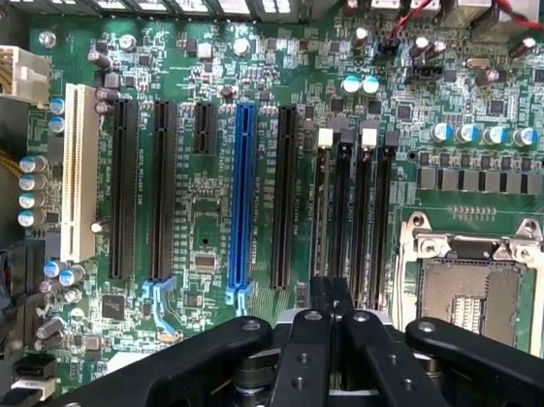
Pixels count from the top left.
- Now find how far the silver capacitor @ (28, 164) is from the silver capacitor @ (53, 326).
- 8.4 cm
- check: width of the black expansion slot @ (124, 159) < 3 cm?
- Yes
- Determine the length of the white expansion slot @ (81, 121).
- 8.5 cm
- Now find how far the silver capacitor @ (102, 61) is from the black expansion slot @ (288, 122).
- 9.7 cm
